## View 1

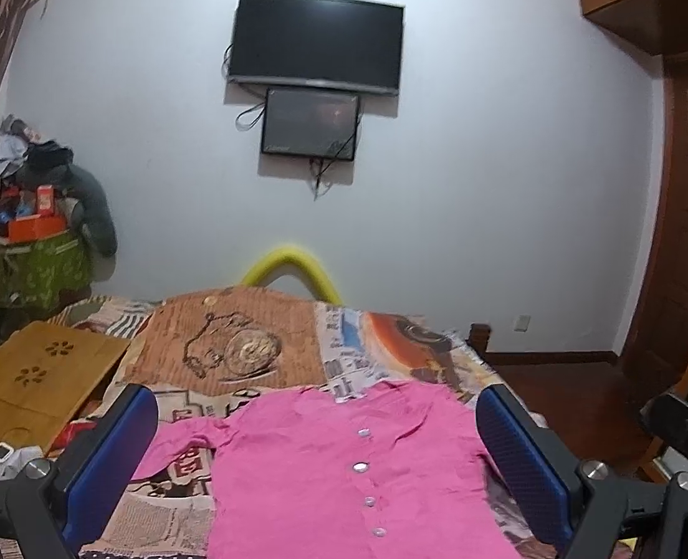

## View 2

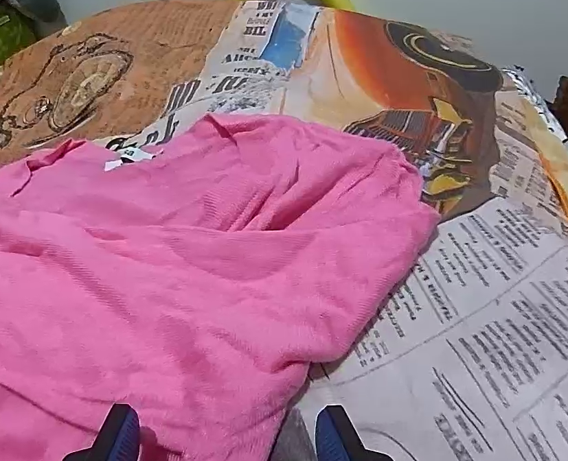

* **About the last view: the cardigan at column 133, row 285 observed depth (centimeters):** 16
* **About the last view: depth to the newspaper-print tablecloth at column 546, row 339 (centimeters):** 14
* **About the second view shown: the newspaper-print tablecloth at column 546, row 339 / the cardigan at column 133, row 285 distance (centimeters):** 16
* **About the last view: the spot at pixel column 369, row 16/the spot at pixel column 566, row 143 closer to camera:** spot at pixel column 566, row 143
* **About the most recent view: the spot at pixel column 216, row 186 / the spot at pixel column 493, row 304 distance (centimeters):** 14
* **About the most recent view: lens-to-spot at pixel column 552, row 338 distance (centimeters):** 14
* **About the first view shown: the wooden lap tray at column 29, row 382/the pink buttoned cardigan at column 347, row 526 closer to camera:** pink buttoned cardigan
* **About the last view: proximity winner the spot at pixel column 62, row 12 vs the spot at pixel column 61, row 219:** spot at pixel column 61, row 219
